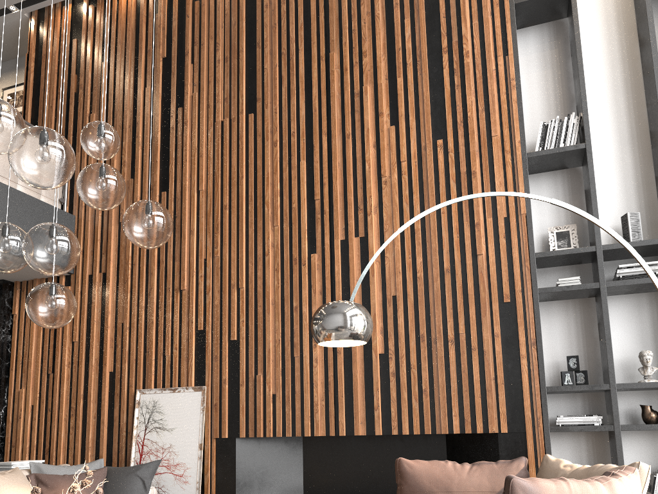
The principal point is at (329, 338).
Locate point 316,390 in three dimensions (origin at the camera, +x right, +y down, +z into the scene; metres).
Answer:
(-0.10, 0.42, 4.56)

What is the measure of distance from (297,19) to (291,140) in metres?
1.19

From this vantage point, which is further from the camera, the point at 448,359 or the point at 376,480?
the point at 376,480

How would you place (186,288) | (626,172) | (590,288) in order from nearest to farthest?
(590,288), (626,172), (186,288)

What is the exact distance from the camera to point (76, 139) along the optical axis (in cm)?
584

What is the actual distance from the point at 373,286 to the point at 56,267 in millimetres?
2556

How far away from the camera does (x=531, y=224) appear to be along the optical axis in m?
4.34

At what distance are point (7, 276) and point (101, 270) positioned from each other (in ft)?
3.29

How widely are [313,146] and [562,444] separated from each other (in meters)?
3.21

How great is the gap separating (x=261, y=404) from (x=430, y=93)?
2.91m

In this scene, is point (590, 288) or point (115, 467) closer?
point (590, 288)

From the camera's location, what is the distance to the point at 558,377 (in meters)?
4.44

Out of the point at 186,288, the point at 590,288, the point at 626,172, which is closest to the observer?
the point at 590,288

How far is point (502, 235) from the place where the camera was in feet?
13.9

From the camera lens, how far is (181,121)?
213 inches

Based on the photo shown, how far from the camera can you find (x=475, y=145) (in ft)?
14.4

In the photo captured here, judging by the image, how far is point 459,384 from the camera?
13.8ft

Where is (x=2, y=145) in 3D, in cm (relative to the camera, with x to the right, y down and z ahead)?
(-133, -79, 229)

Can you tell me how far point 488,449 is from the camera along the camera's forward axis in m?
4.17

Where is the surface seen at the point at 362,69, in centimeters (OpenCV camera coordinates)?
(29, -232, 486)

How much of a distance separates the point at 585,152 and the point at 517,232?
844 mm

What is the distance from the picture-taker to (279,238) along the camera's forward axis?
488 centimetres

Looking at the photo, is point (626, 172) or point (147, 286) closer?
point (626, 172)
